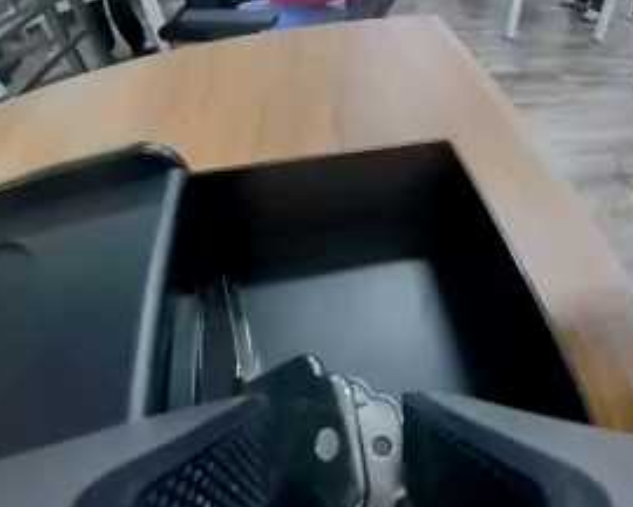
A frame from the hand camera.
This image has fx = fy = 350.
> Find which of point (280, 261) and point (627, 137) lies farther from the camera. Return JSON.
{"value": "point (627, 137)"}
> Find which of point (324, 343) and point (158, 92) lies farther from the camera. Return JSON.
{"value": "point (158, 92)"}
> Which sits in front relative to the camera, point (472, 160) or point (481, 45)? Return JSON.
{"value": "point (472, 160)"}
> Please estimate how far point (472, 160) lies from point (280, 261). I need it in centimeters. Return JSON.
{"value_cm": 14}
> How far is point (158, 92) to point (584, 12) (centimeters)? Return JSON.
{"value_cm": 315}
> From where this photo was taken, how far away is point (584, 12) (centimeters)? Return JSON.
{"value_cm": 191}
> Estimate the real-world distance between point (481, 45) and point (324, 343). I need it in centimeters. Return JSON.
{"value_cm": 219}
